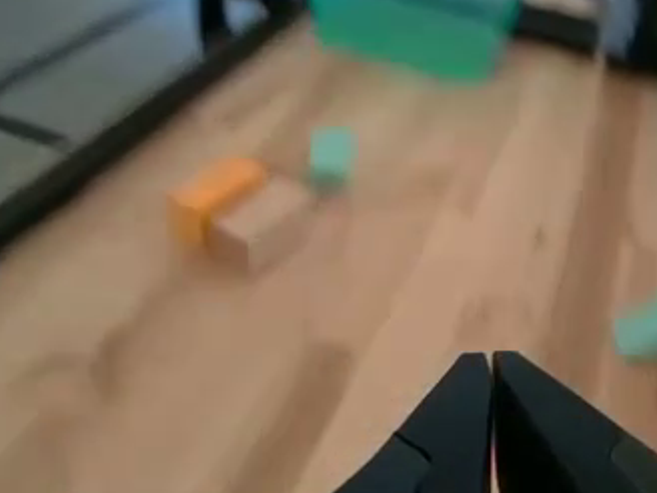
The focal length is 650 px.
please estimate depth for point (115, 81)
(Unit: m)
2.281m
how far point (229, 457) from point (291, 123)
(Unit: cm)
30.4cm
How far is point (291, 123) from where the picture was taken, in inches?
21.5in
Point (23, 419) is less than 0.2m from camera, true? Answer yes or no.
no
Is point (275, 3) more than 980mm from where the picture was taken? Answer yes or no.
no
